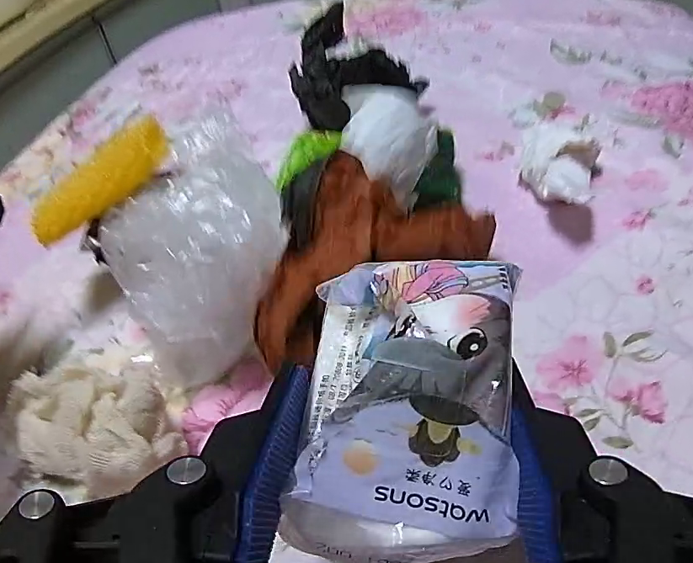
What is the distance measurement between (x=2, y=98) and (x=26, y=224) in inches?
17.75

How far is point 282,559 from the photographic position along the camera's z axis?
5.71 inches

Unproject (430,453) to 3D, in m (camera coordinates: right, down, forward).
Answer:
(0.015, 0.031, 0.090)

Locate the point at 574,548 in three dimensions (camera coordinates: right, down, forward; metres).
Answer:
(0.031, 0.039, 0.062)

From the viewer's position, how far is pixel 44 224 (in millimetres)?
221

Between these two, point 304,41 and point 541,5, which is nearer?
point 304,41

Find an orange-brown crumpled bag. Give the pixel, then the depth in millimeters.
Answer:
[353, 234], 160 millimeters

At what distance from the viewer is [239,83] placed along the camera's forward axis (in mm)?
422

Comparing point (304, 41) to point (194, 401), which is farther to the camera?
point (304, 41)

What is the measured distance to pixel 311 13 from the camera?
1.678 feet

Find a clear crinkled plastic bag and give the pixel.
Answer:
(195, 242)

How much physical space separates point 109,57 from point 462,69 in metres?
0.762

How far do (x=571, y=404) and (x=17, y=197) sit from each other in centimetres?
44.7

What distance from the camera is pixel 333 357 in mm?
103

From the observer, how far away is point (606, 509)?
0.067m

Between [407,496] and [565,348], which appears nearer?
[407,496]

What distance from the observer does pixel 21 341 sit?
0.251 m

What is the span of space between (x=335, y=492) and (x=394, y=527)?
0.041 ft

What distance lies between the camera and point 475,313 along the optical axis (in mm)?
98
